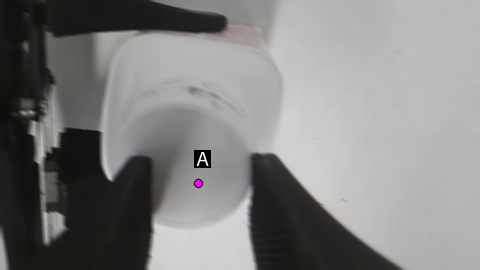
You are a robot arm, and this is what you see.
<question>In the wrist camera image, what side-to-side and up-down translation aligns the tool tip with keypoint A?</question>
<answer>0.1 centimeters left; 0.2 centimeters up.</answer>
